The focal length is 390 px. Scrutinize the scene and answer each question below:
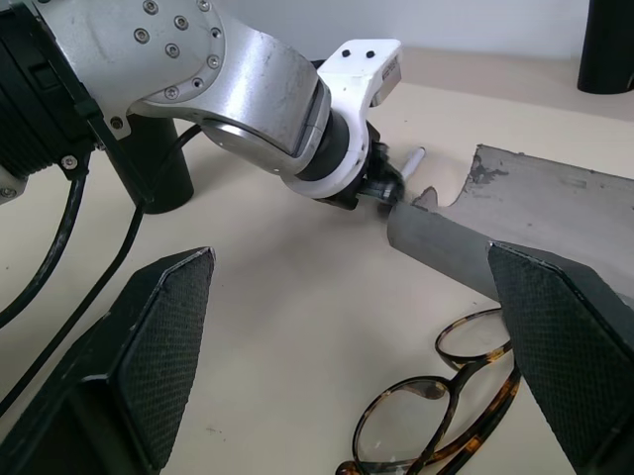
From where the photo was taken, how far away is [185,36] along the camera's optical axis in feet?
0.545

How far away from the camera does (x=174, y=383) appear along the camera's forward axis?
0.073m

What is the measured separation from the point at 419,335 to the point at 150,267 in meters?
0.187

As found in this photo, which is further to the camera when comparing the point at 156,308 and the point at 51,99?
the point at 51,99

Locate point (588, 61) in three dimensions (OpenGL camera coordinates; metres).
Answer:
(0.355, 0.225, -0.497)

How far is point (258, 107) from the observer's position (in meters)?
0.187

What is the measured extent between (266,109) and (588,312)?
0.528 feet

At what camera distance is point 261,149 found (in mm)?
202

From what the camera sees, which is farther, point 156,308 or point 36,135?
point 36,135

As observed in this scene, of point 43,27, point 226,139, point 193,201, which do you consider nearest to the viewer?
point 43,27

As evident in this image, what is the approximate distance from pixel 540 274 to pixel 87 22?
17.4 centimetres

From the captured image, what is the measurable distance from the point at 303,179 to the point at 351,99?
0.062m

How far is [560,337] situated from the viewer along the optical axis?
72 millimetres

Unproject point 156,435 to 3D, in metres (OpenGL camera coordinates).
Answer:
(-0.026, -0.034, -0.066)

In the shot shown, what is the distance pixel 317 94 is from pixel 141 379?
0.615 feet

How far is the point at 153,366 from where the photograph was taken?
0.214 feet

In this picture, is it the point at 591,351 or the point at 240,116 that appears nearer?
the point at 591,351

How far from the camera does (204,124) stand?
19.1 centimetres

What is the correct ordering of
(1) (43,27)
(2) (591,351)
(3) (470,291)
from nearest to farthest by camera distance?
(2) (591,351)
(1) (43,27)
(3) (470,291)

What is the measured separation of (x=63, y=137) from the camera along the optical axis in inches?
6.45

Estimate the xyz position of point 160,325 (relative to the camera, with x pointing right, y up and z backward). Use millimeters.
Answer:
(-27, -16, -69)

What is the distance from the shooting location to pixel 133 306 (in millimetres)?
66

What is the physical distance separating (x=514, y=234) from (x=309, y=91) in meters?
0.191
